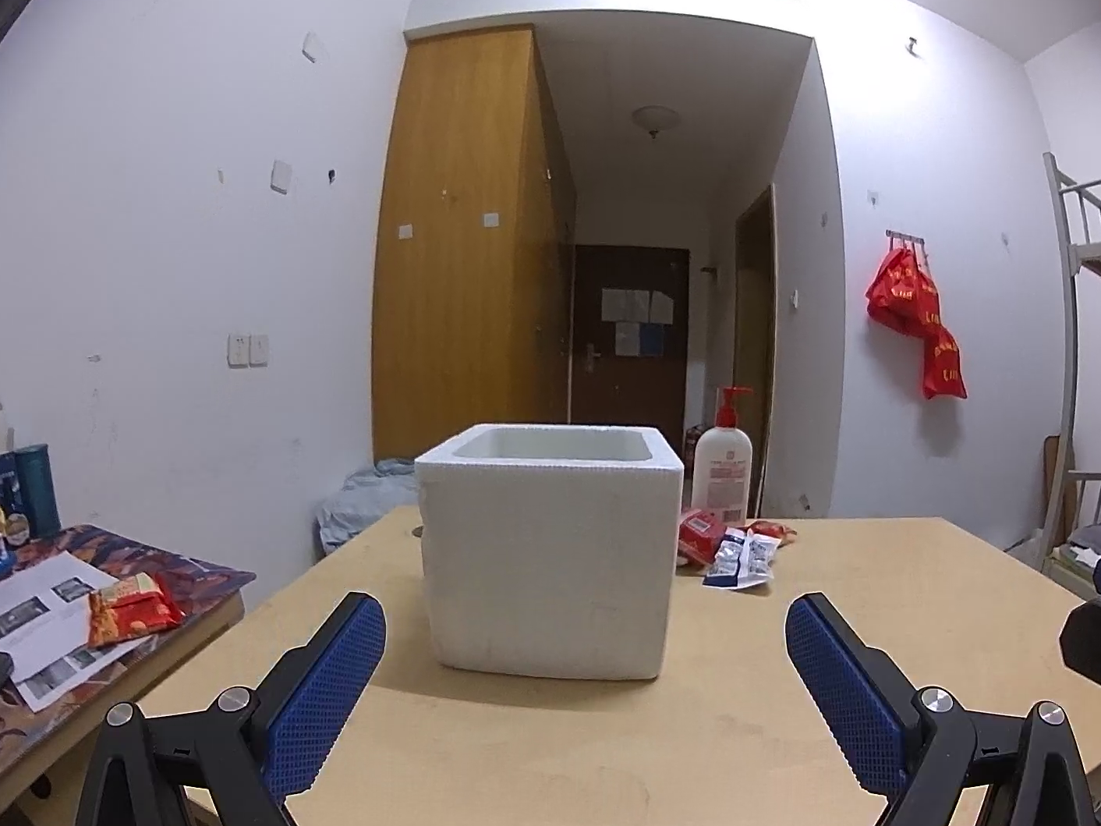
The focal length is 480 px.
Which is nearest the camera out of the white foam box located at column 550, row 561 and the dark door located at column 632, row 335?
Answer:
white foam box
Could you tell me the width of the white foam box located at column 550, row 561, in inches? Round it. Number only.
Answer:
7
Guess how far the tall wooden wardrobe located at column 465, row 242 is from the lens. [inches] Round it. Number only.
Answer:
67
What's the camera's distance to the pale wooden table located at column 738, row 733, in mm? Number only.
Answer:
262
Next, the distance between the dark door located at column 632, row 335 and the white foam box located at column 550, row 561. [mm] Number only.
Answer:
4096
